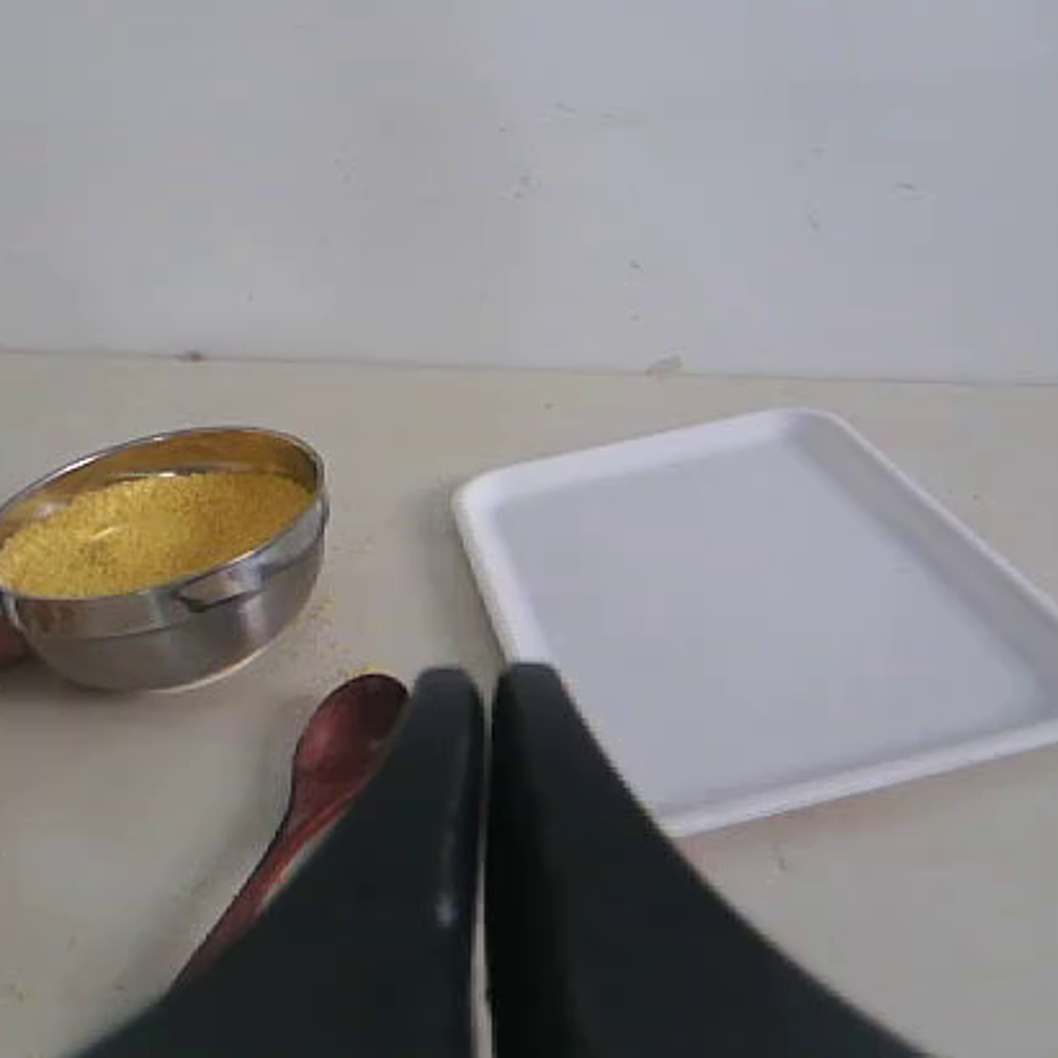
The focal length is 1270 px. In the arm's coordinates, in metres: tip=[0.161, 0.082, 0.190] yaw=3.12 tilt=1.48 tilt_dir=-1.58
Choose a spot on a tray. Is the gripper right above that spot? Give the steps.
Tray: at (783, 601)
Spot straight below the gripper: below the image
Gap right in the image ≈ 0.085 m
Gap up in the image ≈ 0.329 m
Image right, in the arm's axes = (cos(yaw), sin(yaw)) = (cos(3.12), sin(3.12)) = (-1.000, 0.022)
Image up, in the arm's axes = (-sin(yaw), cos(yaw)) = (-0.022, -1.000)
Move = gap right × image right + gap up × image up = 0.085 × (-1.000, 0.022) + 0.329 × (-0.022, -1.000) = (-0.092, -0.327) m
New position = tip + move = (0.161, 0.082) + (-0.092, -0.327) = (0.069, -0.245) m
Distance to move = √((-0.092)² + (-0.327)²) = 0.340 m
Lined up (within 0.02 m)? 0.340 ≥ 0.02, so no
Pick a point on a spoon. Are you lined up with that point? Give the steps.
Spoon: at (323, 765)
Spot straight below the gripper: below the image
Gap right in the image ≈ -0.093 m
Gap up in the image ≈ 0.256 m
Image right, in the arm's axes = (cos(yaw), sin(yaw)) = (cos(3.12), sin(3.12)) = (-1.000, 0.022)
Image up, in the arm's axes = (-sin(yaw), cos(yaw)) = (-0.022, -1.000)
Move = gap right × image right + gap up × image up = -0.093 × (-1.000, 0.022) + 0.256 × (-0.022, -1.000) = (0.087, -0.258) m
New position = tip + move = (0.161, 0.082) + (0.087, -0.258) = (0.248, -0.176) m
Distance to move = √(0.087² + (-0.258)²) = 0.272 m
Lined up (within 0.02 m)? 0.272 ≥ 0.02, so no
